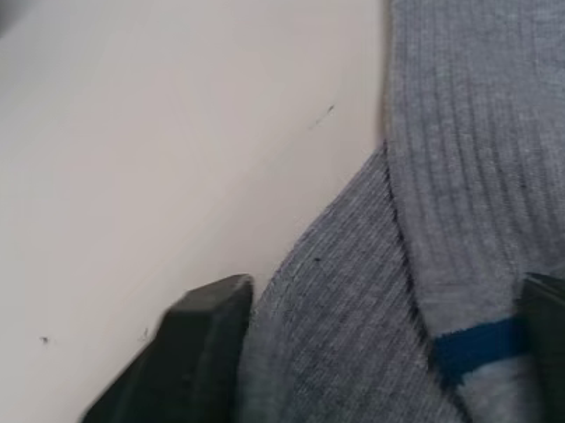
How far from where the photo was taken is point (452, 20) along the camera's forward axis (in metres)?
0.12

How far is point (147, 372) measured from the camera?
0.211 ft

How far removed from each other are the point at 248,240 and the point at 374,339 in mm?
37

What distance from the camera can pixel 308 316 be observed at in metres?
0.09

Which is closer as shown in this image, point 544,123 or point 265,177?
point 544,123

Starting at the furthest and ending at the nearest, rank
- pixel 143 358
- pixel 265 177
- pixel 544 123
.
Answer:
pixel 265 177 → pixel 544 123 → pixel 143 358

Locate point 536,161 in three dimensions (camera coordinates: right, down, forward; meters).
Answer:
(0.044, -0.009, 0.092)

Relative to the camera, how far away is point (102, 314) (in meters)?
0.10

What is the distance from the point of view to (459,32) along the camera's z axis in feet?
0.38

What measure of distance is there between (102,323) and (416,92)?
0.07 meters

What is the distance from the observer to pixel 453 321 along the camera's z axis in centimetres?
8.4

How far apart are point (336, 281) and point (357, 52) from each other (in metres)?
0.07

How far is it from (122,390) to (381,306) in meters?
0.04

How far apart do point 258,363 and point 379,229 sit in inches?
1.23

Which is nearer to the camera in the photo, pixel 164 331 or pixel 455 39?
pixel 164 331

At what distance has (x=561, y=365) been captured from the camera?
0.237 feet

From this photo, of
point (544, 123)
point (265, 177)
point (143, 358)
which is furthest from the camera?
point (265, 177)

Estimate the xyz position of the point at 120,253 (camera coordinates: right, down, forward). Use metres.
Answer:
(-0.031, 0.008, 0.110)

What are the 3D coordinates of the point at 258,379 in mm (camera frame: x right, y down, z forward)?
(-3, 24, 78)

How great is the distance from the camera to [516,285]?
8.6 cm

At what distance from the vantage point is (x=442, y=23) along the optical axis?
0.12 metres

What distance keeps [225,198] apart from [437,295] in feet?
0.16
